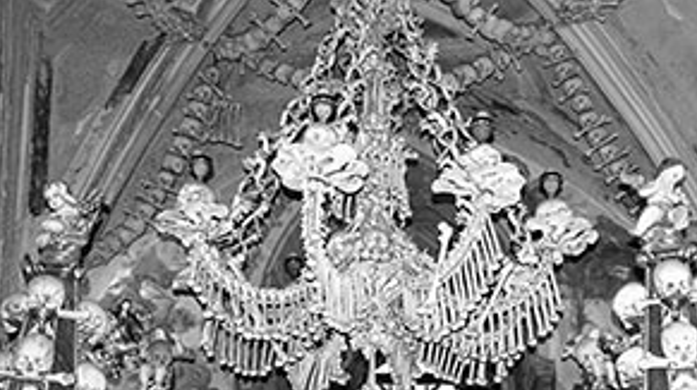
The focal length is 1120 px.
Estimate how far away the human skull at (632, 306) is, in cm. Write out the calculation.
Edges: (630, 281), (630, 330)
Real span ≈ 18.2 cm
Span in pixels = 330 − 281 = 49 px
Depth = focal length × real span ÷ span in pixels = 1120 × 18.2 ÷ 49 = 416.0 cm
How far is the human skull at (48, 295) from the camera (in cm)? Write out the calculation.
Edges: (25, 290), (66, 290)
Real span ≈ 15.0 cm
Span in pixels = 66 − 25 = 41 px
Depth = focal length × real span ÷ span in pixels = 1120 × 15.0 ÷ 41 = 409.8 cm
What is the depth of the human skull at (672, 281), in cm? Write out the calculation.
Edges: (672, 258), (672, 300)
Real span ≈ 15.1 cm
Span in pixels = 300 − 258 = 42 px
Depth = focal length × real span ÷ span in pixels = 1120 × 15.1 ÷ 42 = 402.7 cm
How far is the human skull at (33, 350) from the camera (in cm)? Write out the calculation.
Edges: (12, 353), (54, 353)
Real span ≈ 14.6 cm
Span in pixels = 54 − 12 = 42 px
Depth = focal length × real span ÷ span in pixels = 1120 × 14.6 ÷ 42 = 389.3 cm
